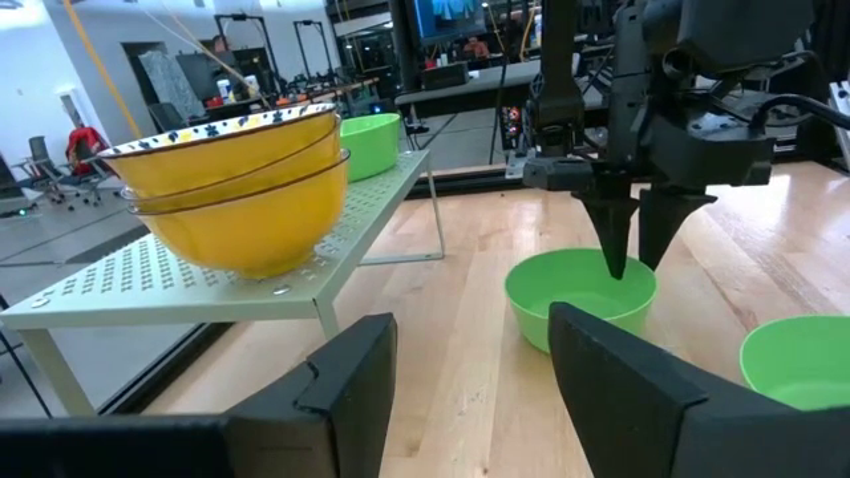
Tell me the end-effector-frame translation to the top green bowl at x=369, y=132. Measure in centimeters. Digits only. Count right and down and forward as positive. (-6.7, -1.5, +32.6)
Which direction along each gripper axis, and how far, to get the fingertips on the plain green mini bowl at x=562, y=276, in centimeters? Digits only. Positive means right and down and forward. (+11.2, +10.8, +26.5)
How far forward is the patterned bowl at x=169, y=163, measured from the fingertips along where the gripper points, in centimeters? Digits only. 8.6
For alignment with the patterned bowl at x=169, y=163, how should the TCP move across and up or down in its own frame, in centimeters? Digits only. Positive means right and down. (-12.1, -2.5)
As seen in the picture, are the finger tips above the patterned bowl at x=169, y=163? no
